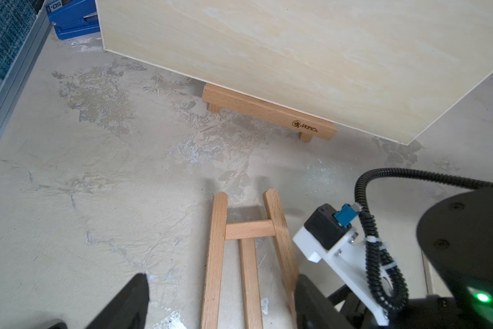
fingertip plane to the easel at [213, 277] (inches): 4.1
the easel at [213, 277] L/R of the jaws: left
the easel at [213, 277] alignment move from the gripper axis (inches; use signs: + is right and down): (-0.5, 5.3)
